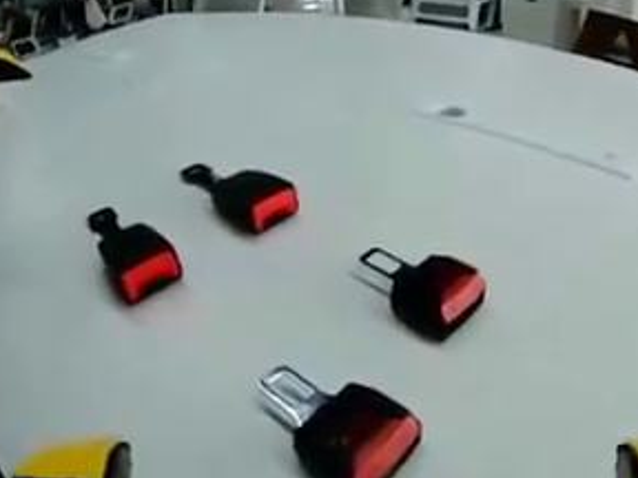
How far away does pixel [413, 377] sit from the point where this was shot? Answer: I'd say 0.258 metres.
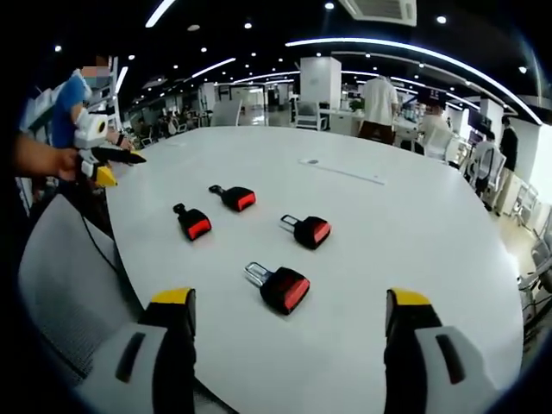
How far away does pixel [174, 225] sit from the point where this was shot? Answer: I'd say 0.338 metres.
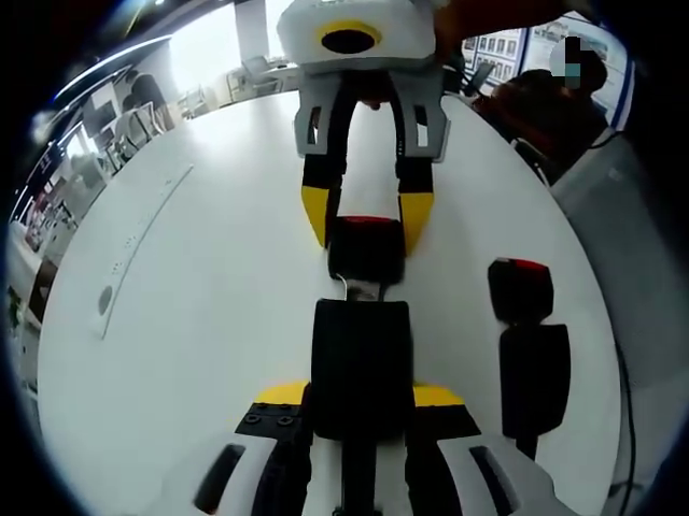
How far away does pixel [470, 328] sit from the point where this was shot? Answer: I'd say 0.139 metres.
